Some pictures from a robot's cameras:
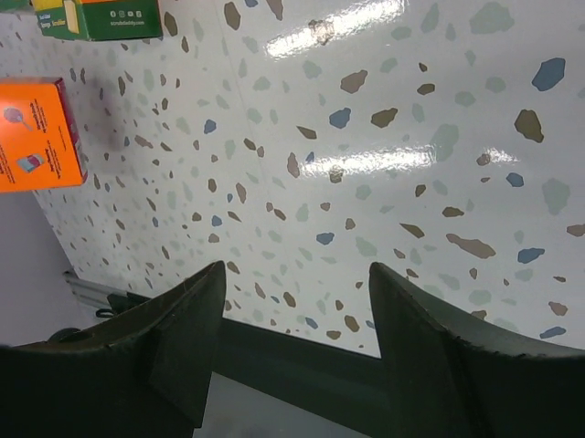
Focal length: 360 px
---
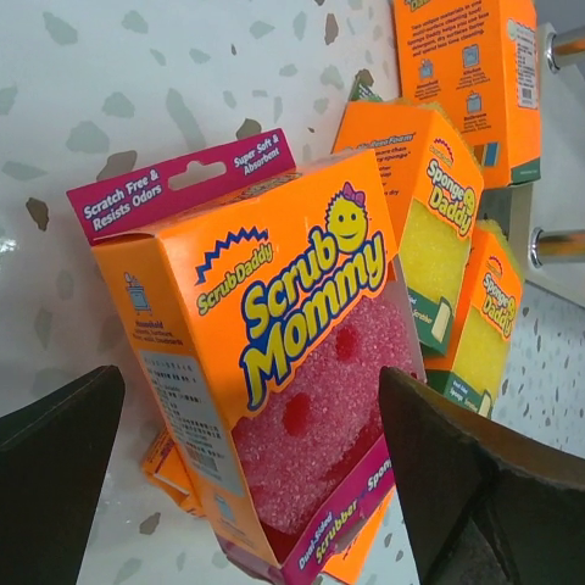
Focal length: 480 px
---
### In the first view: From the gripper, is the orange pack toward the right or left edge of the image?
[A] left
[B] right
A

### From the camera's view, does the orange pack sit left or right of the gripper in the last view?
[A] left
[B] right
B

